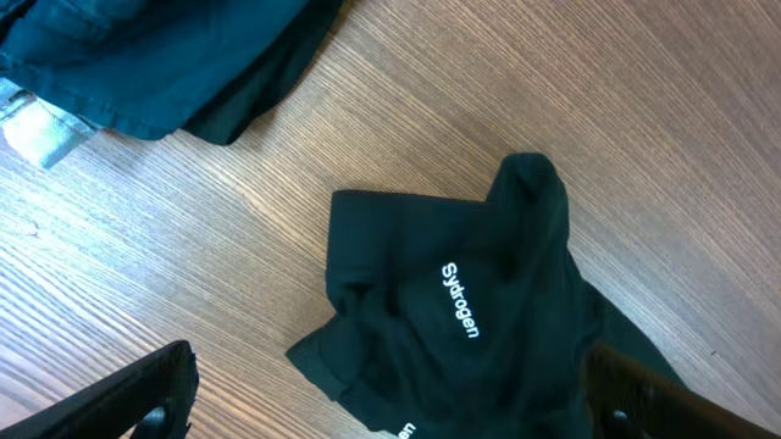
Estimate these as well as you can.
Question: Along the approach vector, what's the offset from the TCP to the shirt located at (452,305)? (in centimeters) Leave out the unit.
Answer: 16.2

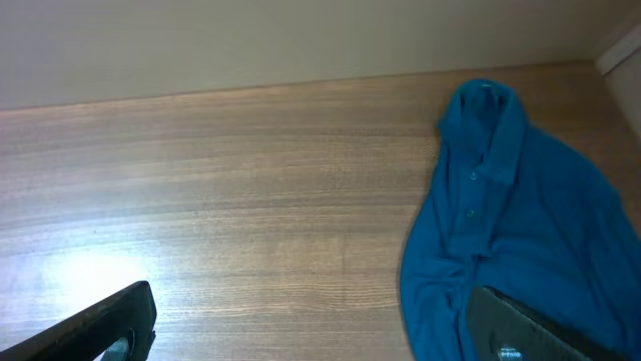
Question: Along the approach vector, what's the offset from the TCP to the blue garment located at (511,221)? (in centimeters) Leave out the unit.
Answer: 31.6

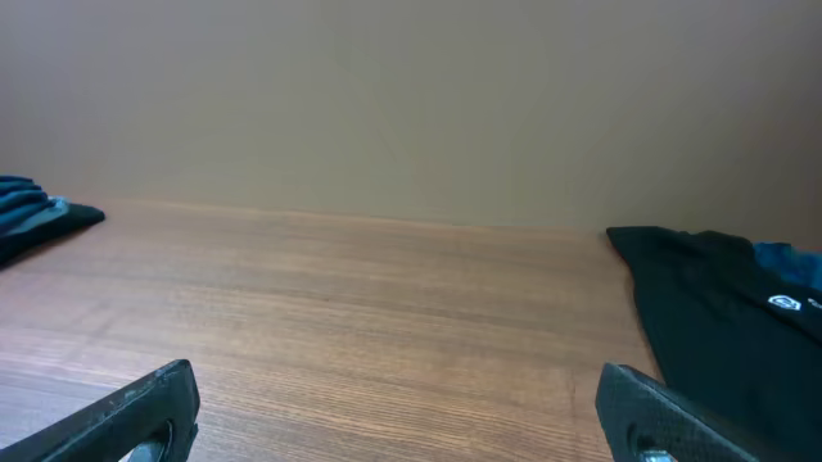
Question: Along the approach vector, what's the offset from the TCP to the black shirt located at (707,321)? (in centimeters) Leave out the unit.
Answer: 24.9

